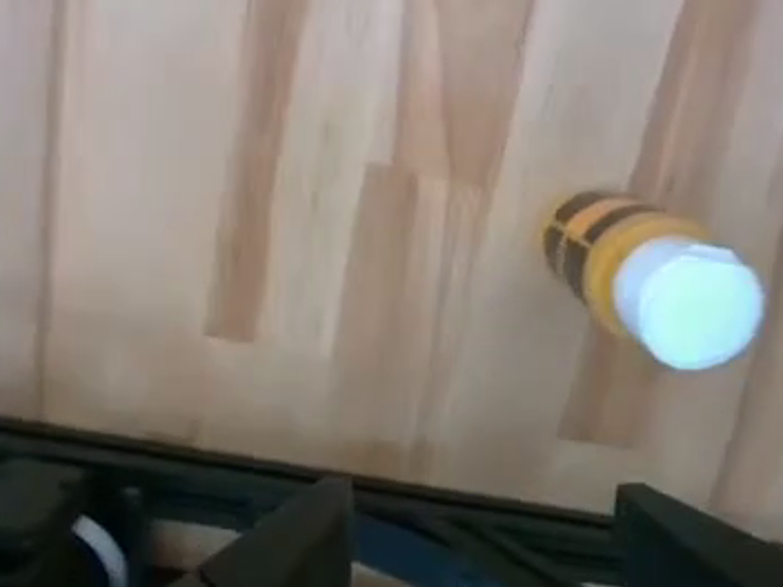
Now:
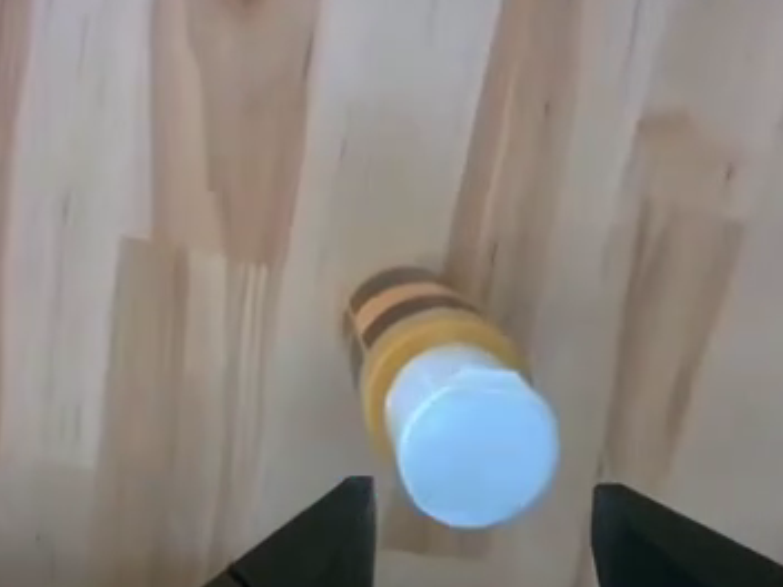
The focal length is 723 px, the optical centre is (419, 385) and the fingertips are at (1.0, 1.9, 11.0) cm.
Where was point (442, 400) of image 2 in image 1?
[676, 267]
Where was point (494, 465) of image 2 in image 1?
[711, 318]
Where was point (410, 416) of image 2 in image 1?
[646, 281]
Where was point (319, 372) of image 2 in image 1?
[517, 279]
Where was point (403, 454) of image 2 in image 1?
[642, 308]
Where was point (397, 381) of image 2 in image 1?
[626, 261]
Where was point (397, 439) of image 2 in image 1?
[634, 298]
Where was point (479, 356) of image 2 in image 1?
[696, 241]
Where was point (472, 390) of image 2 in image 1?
[699, 261]
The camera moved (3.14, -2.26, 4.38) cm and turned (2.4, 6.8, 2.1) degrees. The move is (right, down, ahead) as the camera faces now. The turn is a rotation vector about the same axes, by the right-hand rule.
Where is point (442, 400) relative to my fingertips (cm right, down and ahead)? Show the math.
Match in image 1: (676, 267)
Lens distortion: small
With the camera's turn undone = (676, 267) rotated by (-2.4, -6.8, -2.1) degrees = (578, 294)
Disparity in x = 578 − 442 = 136 px
Pixels from centre = 578 − 419 = 159 px
Depth = (focal length × move right − pixels from centre × move ahead) / disparity = (723 × 3.14 − 159 × 4.38) / 136 = (2270.22 − 696.42) / 136 = 1573.8 / 136 = 11.6 cm
Right of the camera = (x − centre x) × depth / focal length = (442 − 419) × 11.6 / 723 = 0.4 cm
Down from the camera = (y − centre y) × depth / focal length = (400 − 385) × 11.6 / 723 = 0.2 cm
From the fingertips = (right, down, depth) − fingertips = (0.4, 0.2, 11.6) − (1.0, 1.9, 11.0) = (-0.6, -1.7, 0.6) cm
Between the fingers? maybe
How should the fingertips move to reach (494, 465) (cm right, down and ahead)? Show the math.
Match in image 1: (711, 318)
Lens distortion: small
With the camera's turn undone = (711, 318) rotated by (-2.4, -6.8, -2.1) degrees = (613, 342)
Disparity in y = 342 − 465 = -123 px
Pixels from centre = 342 − 385 = -43 px
Depth = (focal length × move down − pixels from centre × move ahead) / disparity = (723 × (-2.26) − (-43) × 4.38) / (-123) = (-1633.98 − (-188.34)) / (-123) = -1445.64 / (-123) = 11.8 cm
Right of the camera = (x − centre x) × depth / focal length = (494 − 419) × 11.8 / 723 = 1.2 cm
Down from the camera = (y − centre y) × depth / focal length = (465 − 385) × 11.8 / 723 = 1.3 cm
From the fingertips = (right, down, depth) − fingertips = (1.2, 1.3, 11.8) − (1.0, 1.9, 11.0) = (0.2, -0.6, 0.8) cm
Between the fingers? maybe
